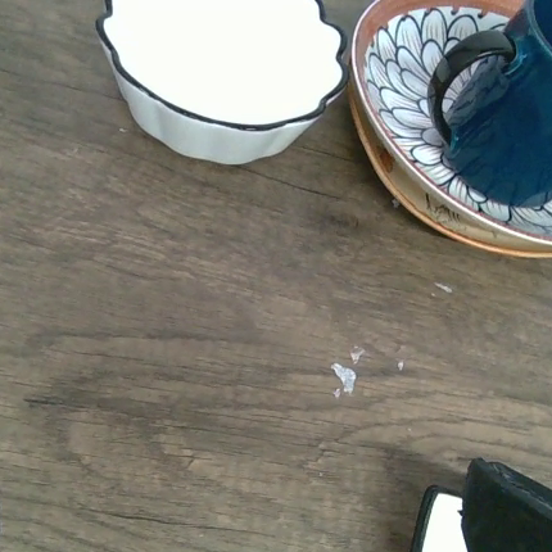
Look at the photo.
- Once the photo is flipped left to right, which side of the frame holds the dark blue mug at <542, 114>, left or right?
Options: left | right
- left
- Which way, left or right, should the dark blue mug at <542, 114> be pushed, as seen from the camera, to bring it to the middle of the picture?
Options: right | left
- left
